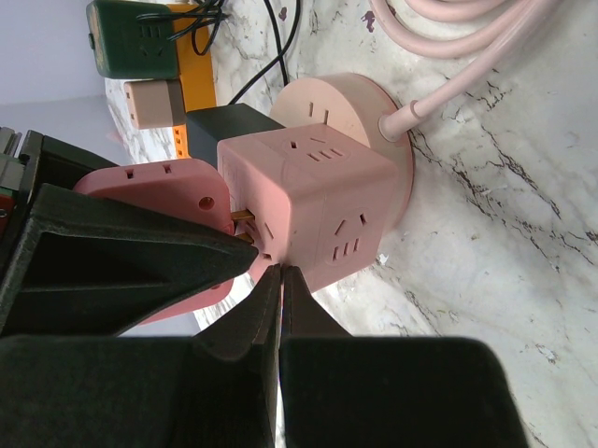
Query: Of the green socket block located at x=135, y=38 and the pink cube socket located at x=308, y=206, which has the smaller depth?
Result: the pink cube socket
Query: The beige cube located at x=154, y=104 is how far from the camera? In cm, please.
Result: 32.3 centimeters
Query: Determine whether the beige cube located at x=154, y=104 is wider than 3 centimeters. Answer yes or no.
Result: yes
